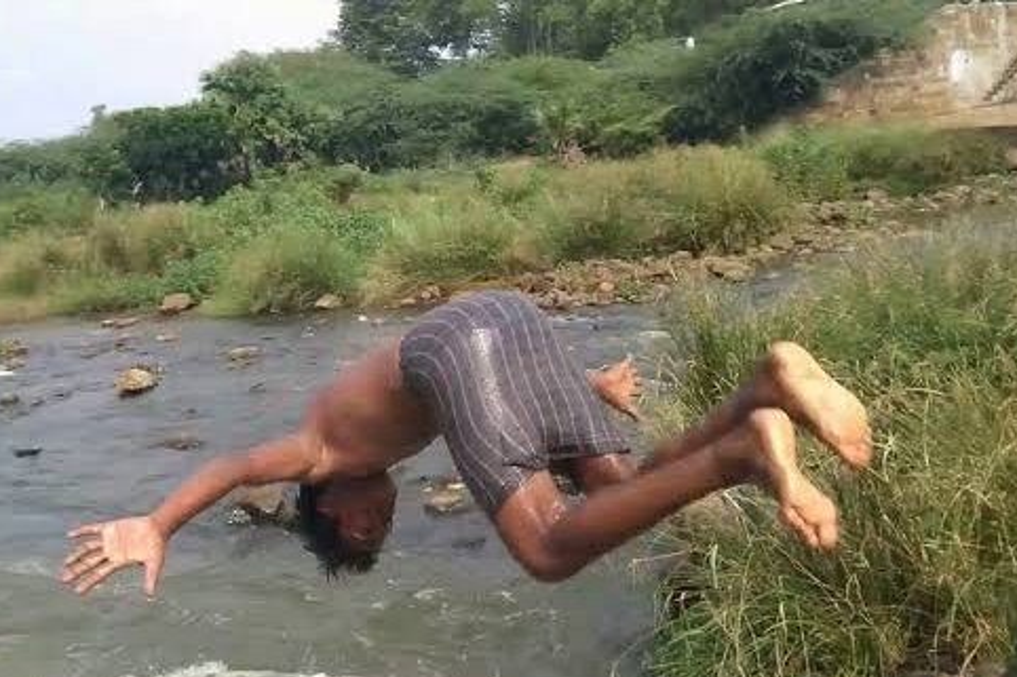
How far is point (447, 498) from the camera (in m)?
8.117
